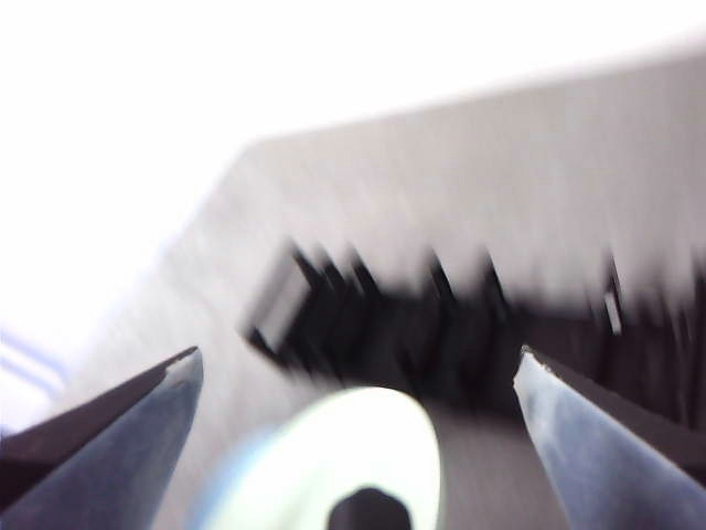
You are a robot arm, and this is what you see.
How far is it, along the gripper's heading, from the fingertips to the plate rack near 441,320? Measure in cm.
Measured along the approach axis, the fingertips are short of the plate rack near 441,320 by 30.6 centimetres.
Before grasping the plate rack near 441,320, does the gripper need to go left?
No
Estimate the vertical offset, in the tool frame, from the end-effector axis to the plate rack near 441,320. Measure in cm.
The gripper's vertical error to the plate rack near 441,320, expressed in its own frame, is 15.0 centimetres down.
